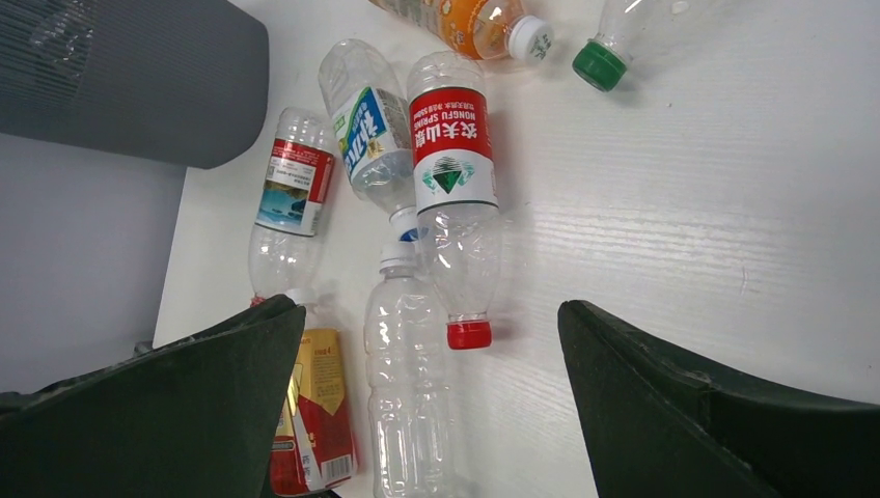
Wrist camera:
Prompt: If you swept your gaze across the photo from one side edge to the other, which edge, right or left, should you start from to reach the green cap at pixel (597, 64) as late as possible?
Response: Left.

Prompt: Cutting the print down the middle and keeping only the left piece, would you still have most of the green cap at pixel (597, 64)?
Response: No.

